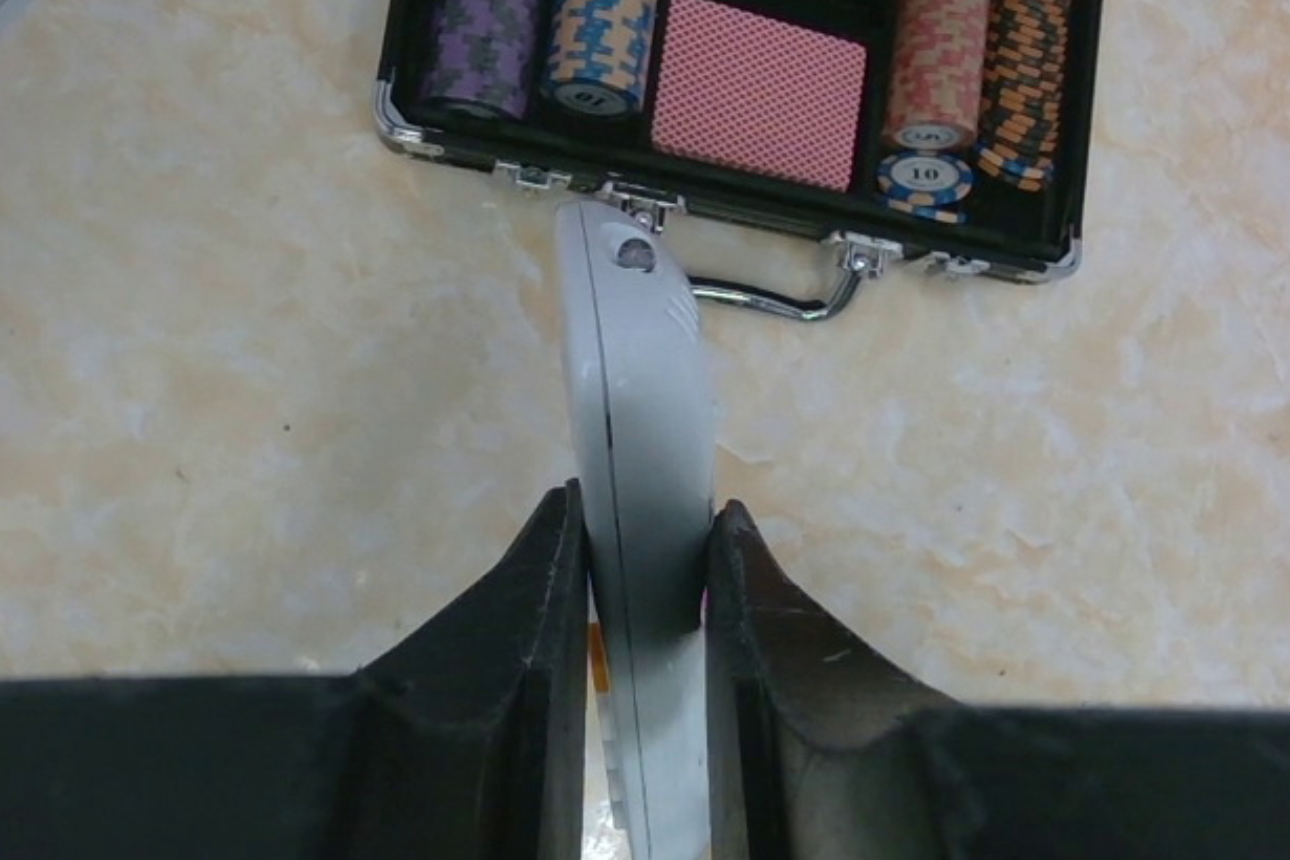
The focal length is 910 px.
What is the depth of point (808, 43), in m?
0.379
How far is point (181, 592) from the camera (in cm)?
33.1
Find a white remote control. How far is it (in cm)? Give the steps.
Pixel: (640, 351)
Endpoints: (591, 549), (705, 537)
Size in pixels = √((705 - 591)² + (549 - 537)²) = 115 px
Physical size ≈ 1.6 cm
Distance = focal length × physical size / size in pixels = 910 × 1.6 / 115 = 12.7 cm
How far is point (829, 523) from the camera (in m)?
0.399
